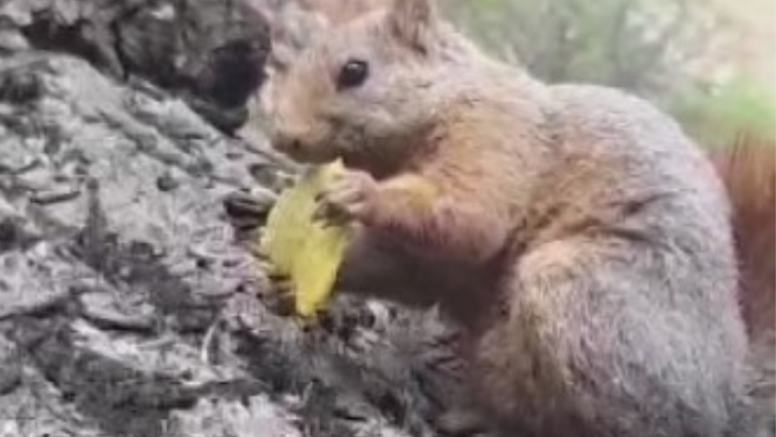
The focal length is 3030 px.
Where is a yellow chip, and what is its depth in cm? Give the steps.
Position in the image: (304, 242)
Endpoints: (302, 175), (305, 317)
Apparent size = √((305 - 302)² + (317 - 175)²) = 142 px
Physical size ≈ 4.4 cm
Distance = focal length · physical size / apparent size = 3030 · 4.4 / 142 = 93.9 cm
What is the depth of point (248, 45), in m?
1.03
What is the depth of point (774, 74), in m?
0.99
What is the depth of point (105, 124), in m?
0.97
